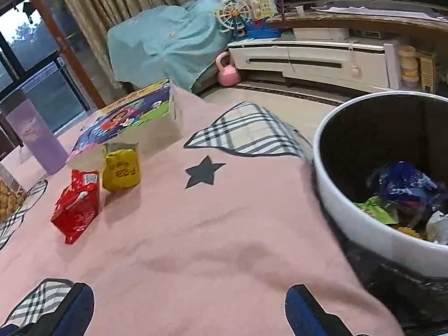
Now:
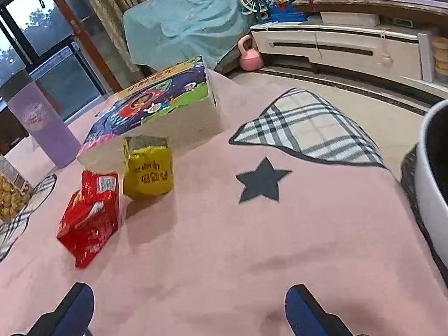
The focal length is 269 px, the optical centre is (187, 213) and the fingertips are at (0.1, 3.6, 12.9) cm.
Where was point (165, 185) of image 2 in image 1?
[134, 179]
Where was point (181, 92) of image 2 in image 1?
[149, 109]
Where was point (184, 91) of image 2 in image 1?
[151, 108]
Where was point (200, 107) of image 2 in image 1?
[162, 121]
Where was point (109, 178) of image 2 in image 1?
[92, 175]
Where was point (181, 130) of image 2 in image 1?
[148, 139]
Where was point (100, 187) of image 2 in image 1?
[85, 181]
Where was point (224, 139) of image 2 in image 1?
[180, 144]
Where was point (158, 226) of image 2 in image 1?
[128, 209]
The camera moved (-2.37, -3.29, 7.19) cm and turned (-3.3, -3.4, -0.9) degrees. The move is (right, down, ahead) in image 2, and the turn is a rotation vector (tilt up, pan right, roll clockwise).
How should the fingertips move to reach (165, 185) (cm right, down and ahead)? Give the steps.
Same point in image 1: (134, 179)
Lens distortion: small
Corrected for the turn = (134, 179) rotated by (3.3, 3.4, 0.9) degrees = (151, 163)
Shift in y = 163 − 185 = -22 px
Pixels from centre = 163 − 213 = -50 px
Depth = (focal length × move down − pixels from centre × move ahead) / shift = (269 × (-3.29) − (-50) × 7.19) / (-22) = (-885.01 − (-359.5)) / (-22) = -525.51 / (-22) = 23.9 cm
Right of the camera = (x − centre x) × depth / focal length = (165 − 187) × 23.9 / 269 = -2.0 cm
Down from the camera = (y − centre y) × depth / focal length = (185 − 213) × 23.9 / 269 = -2.5 cm
From the fingertips = (right, down, depth) − fingertips = (-2.0, -2.5, 23.9) − (0.1, 3.6, 12.9) = (-2.1, -6.1, 11.0) cm
Is that point where the fingertips would close? no
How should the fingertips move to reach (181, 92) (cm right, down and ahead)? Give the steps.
Same point in image 1: (149, 109)
Lens distortion: too large to triangulate
Estimated depth ≈ 29.4 cm
Right of the camera ≈ -0.8 cm
Down from the camera ≈ -14.2 cm
From the fingertips = (right, down, depth) − fingertips = (-0.8, -14.2, 29.4) − (0.1, 3.6, 12.9) = (-0.9, -17.8, 16.5) cm
Is that point where the fingertips would close? no
